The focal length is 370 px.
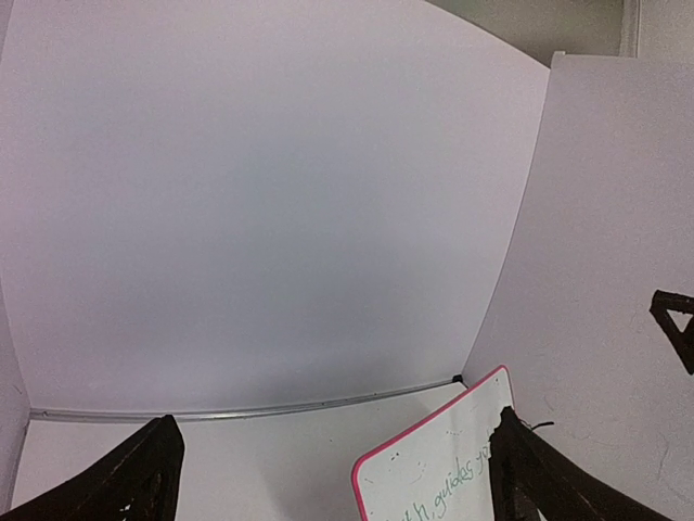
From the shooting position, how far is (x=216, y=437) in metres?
0.653

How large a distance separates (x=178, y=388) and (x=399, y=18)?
856 mm

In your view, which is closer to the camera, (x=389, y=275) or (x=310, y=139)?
(x=310, y=139)

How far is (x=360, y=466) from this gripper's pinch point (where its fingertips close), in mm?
334

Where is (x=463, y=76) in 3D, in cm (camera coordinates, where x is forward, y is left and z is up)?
(69.7, -26.9, 37.8)

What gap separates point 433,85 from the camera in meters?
0.677

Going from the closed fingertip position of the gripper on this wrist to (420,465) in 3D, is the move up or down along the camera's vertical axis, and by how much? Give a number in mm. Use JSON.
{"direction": "down", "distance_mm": 227}

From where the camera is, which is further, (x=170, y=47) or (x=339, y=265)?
(x=339, y=265)

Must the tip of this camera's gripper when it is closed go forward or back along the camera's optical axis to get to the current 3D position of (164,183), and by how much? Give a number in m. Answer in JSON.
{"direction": "forward", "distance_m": 0.456}

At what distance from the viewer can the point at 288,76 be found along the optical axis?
567 millimetres

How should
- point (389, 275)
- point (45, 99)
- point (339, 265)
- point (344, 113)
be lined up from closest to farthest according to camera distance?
point (45, 99), point (344, 113), point (339, 265), point (389, 275)

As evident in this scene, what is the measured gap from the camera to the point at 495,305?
3.231 ft

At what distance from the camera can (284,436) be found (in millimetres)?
701

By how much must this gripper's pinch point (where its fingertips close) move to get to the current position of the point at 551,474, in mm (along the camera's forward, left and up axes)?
(-32, -47, 3)

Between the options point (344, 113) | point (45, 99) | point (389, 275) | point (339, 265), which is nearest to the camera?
point (45, 99)

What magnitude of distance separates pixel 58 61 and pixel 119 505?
626 mm

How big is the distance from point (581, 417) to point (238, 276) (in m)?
0.839

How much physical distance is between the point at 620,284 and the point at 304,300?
0.694 meters

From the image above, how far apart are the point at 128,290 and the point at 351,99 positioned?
52.5 cm

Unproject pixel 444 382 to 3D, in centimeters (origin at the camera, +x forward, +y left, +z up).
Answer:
(103.2, -31.8, -38.5)

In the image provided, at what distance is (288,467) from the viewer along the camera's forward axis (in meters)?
0.625

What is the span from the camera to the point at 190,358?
2.218ft

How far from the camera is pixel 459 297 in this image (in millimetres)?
925

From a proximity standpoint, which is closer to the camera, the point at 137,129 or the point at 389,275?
the point at 137,129

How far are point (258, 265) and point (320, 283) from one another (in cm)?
13.5

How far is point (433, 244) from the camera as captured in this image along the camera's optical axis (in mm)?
823

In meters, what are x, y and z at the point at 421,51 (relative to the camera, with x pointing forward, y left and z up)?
(0.640, -0.164, 0.397)
